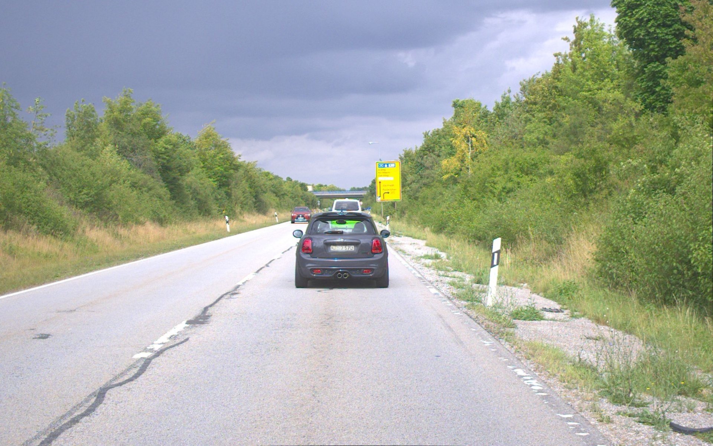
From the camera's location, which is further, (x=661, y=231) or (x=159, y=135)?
(x=159, y=135)

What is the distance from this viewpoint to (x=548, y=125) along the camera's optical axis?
51035mm

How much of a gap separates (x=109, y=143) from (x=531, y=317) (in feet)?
163

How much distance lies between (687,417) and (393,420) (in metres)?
2.22

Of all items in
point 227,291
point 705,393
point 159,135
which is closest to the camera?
point 705,393

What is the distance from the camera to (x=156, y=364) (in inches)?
483

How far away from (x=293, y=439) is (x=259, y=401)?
62.6 inches

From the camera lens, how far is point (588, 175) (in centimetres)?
3540

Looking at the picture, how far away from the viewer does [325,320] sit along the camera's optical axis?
16.7 m

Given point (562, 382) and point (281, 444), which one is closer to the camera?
point (281, 444)

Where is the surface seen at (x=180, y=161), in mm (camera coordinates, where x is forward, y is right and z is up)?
(78443, -10699, 3509)

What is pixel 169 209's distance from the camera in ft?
222

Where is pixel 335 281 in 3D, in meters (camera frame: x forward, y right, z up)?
(22.41, -0.32, -1.10)

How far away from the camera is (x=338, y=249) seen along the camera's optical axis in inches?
862

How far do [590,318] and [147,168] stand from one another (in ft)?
186

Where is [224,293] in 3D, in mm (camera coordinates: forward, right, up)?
(22087, -2250, -1282)

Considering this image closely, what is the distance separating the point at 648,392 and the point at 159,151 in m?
65.7

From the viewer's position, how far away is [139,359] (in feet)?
41.4

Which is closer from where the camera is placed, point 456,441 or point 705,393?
point 456,441

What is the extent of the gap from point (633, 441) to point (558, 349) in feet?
16.7

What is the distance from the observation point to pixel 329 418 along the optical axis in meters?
9.20

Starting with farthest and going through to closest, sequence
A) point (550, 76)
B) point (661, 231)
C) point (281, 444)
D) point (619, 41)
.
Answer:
point (550, 76) → point (619, 41) → point (661, 231) → point (281, 444)

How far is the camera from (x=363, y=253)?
22231 mm
